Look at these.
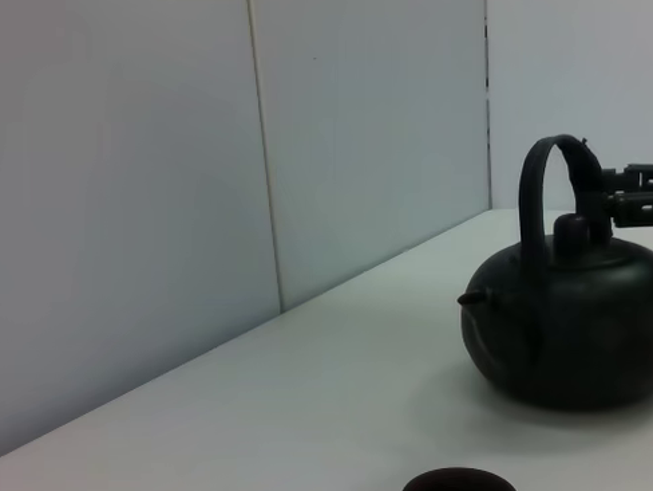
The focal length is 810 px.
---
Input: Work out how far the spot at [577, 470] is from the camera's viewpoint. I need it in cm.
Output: 42.2
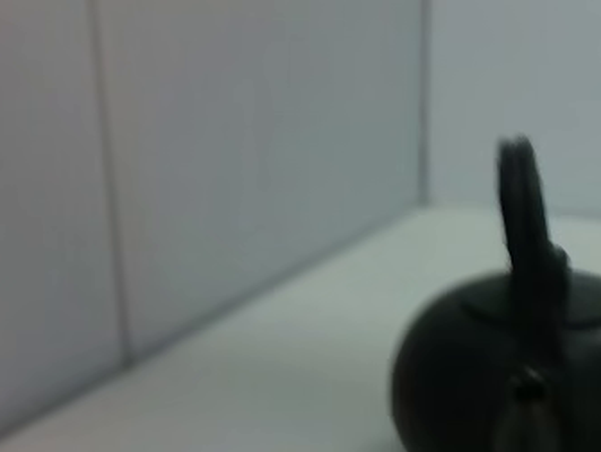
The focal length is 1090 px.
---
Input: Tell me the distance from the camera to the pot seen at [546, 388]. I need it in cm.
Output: 38.7
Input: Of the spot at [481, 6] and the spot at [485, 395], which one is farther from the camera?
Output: spot at [481, 6]
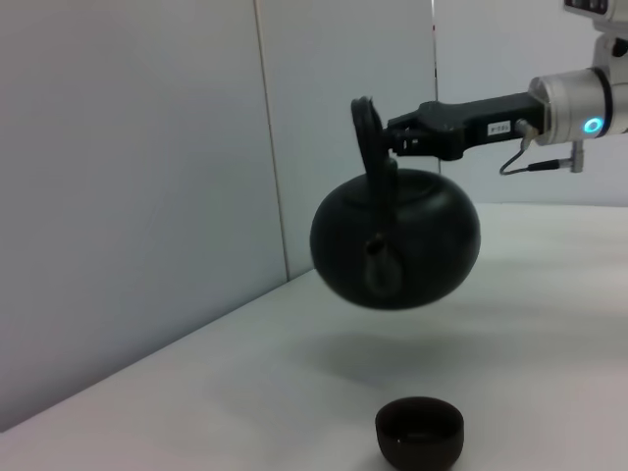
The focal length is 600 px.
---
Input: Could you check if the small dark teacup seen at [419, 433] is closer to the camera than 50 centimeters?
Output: yep
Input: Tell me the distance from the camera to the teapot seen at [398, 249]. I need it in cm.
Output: 39.4
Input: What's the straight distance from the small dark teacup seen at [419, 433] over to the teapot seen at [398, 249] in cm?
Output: 11.7
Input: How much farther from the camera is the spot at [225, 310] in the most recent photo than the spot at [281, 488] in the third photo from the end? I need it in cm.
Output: 20.5
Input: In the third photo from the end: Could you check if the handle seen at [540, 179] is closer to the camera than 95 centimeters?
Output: yep
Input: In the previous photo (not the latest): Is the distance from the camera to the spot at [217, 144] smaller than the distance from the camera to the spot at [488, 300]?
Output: nope
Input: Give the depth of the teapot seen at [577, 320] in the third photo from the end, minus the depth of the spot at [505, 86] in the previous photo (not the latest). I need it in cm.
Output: -44.9
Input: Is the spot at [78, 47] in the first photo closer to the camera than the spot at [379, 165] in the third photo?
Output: nope
